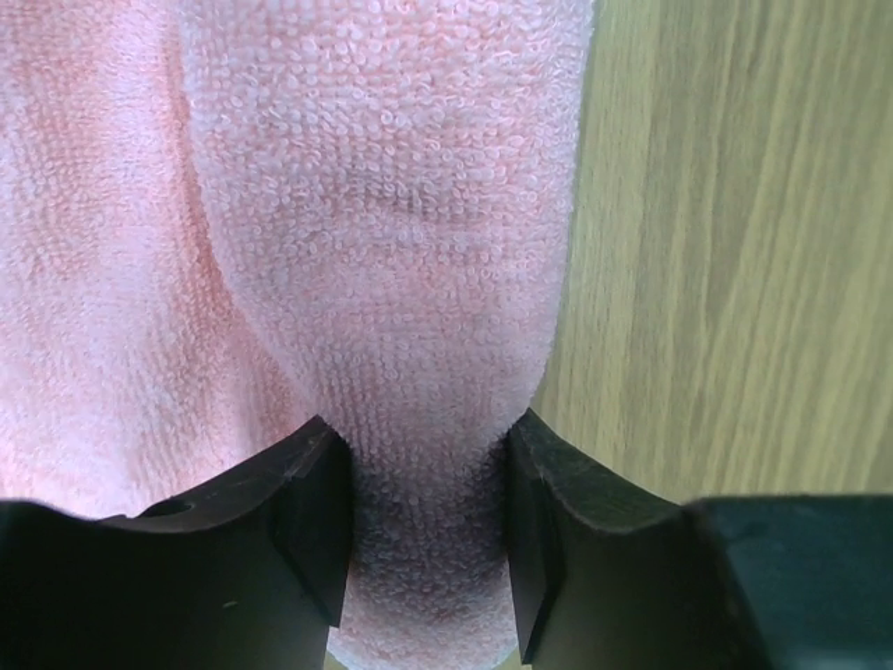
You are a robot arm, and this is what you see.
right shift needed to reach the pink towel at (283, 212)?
Nope.

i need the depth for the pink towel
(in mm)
Around 108 millimeters.

